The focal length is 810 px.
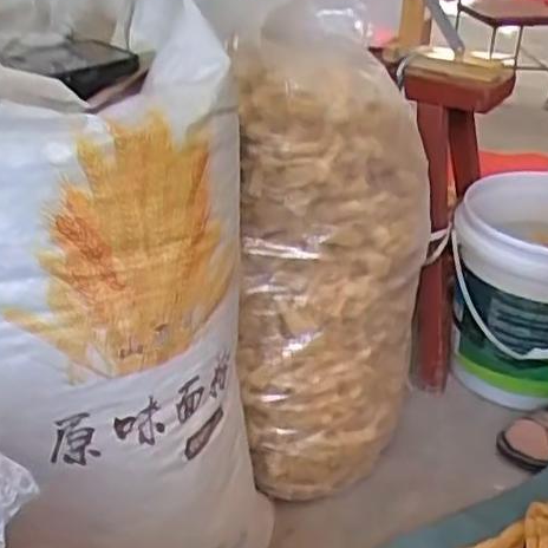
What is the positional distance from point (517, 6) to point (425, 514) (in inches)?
67.43

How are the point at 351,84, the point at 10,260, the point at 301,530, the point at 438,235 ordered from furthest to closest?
the point at 438,235
the point at 301,530
the point at 351,84
the point at 10,260

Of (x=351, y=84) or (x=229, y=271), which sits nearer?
(x=229, y=271)

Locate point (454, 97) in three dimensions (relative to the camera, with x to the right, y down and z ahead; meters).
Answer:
(0.231, -0.226, 1.037)

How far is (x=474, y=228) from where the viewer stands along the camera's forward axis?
41.64 inches

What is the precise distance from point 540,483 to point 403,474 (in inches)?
6.61

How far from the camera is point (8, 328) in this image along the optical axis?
545 mm

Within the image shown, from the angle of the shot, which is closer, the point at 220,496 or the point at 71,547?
the point at 71,547

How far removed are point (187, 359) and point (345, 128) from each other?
290 mm

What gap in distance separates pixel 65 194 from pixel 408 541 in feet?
1.800

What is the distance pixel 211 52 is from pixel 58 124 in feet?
0.461

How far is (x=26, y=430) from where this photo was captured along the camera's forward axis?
576 mm

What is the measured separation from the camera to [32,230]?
0.529 m

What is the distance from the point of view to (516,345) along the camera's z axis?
105.0cm

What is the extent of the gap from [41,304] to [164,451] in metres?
0.160

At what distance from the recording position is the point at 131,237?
0.559 metres

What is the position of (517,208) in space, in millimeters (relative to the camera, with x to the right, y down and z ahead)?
(361, -97, 1180)

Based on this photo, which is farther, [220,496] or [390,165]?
[390,165]

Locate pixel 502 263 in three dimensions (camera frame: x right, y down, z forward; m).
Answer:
(0.292, -0.013, 1.017)

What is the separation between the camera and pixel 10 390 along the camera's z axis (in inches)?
22.13

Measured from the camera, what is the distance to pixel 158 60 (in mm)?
611

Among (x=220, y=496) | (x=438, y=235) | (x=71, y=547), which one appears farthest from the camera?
(x=438, y=235)

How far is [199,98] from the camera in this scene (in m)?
0.576
